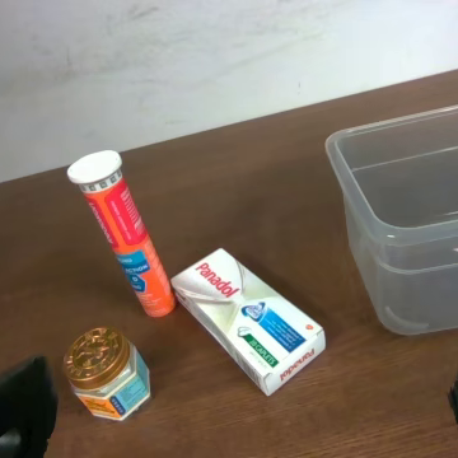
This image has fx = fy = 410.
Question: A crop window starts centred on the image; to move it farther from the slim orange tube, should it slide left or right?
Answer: right

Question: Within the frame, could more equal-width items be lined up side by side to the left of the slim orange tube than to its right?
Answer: no

